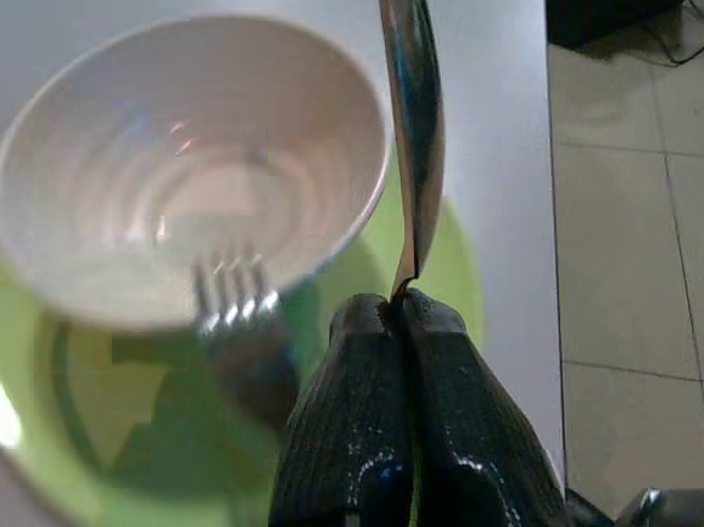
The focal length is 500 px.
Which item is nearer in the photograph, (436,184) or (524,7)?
(436,184)

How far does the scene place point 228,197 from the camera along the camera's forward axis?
9.12 inches

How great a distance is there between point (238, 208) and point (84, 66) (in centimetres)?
8.7

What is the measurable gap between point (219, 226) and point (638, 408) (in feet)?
2.93

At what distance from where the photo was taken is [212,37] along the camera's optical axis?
0.22m

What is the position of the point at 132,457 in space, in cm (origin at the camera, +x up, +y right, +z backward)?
(-7.6, -8.6, -18.9)

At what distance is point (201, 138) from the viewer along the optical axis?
235 mm

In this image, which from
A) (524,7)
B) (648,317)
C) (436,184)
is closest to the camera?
(436,184)

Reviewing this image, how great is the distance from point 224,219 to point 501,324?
0.14m

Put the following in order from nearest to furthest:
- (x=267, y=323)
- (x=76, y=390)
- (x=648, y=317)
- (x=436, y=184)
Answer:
(x=436, y=184) < (x=267, y=323) < (x=76, y=390) < (x=648, y=317)

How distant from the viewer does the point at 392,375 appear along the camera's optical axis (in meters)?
0.07

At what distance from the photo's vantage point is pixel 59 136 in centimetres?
20.2

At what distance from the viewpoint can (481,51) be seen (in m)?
0.33

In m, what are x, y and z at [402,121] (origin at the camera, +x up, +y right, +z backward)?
(0.021, 0.007, -0.073)

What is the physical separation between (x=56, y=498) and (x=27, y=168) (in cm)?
13.0

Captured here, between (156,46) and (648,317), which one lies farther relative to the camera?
(648,317)

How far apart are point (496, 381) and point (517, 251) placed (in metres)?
0.19

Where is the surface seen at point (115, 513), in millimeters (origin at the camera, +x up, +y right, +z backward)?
(-94, -89, -180)

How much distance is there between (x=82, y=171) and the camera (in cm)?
20.7

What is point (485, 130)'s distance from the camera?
0.953 feet

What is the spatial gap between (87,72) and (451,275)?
0.18m

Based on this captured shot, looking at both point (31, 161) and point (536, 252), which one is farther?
point (536, 252)

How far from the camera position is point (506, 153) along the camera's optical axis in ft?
0.92
